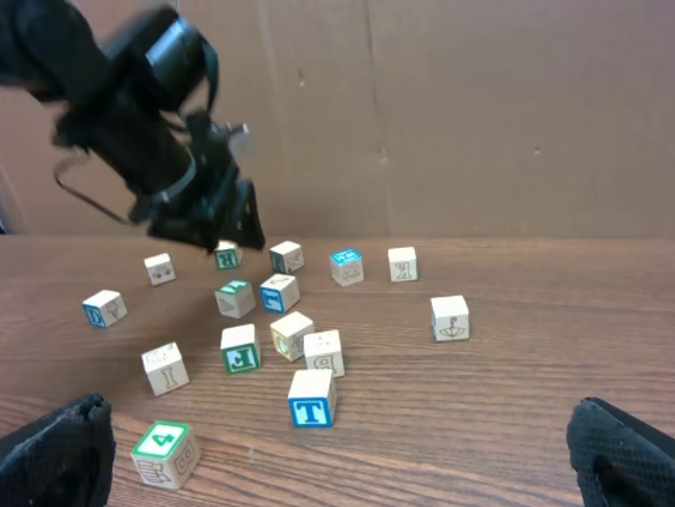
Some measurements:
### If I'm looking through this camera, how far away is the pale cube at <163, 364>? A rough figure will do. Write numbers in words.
three hundred ninety-six millimetres

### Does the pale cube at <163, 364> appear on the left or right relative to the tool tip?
left

